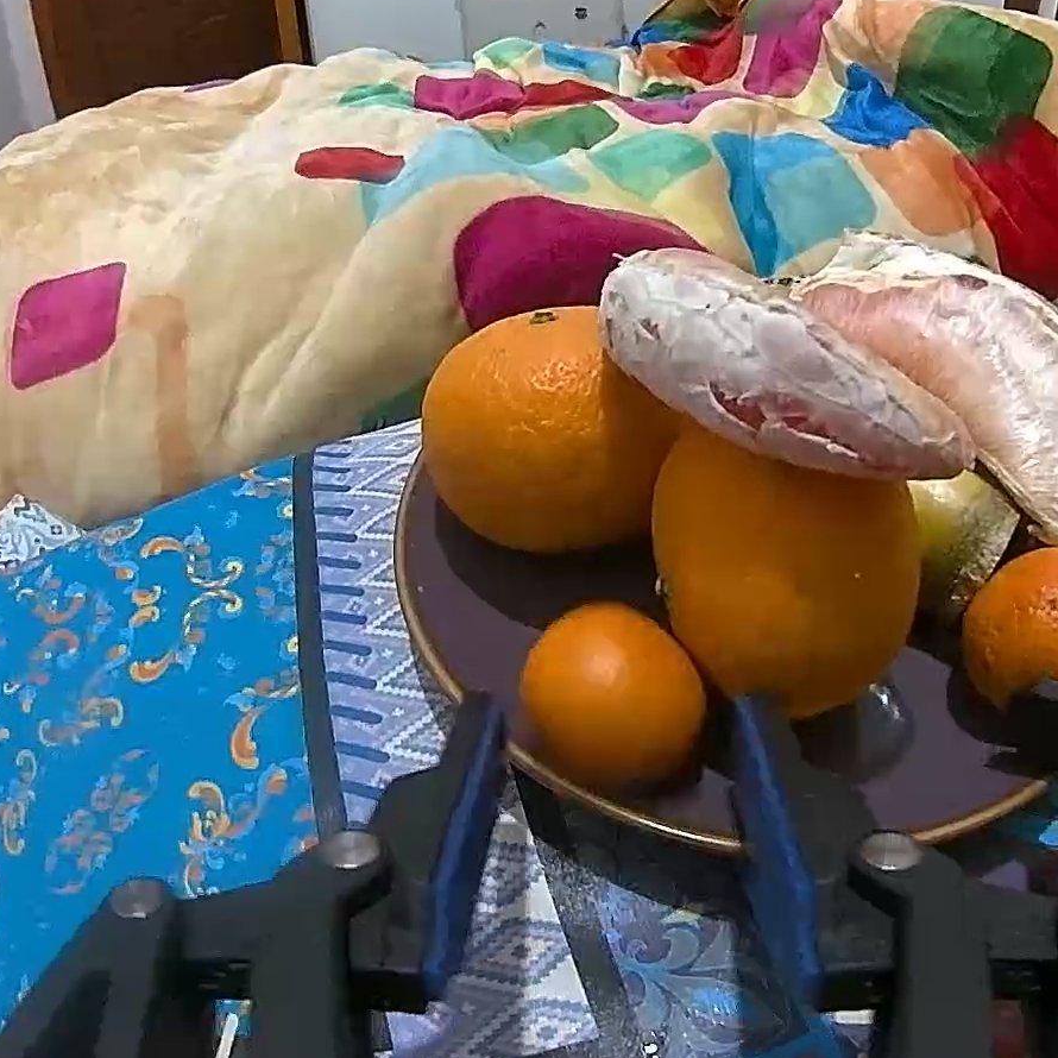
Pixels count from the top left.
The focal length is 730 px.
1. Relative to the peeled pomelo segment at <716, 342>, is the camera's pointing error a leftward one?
Yes.
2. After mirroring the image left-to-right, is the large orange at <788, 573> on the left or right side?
Left.
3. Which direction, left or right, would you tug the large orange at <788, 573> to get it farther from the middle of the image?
Right.
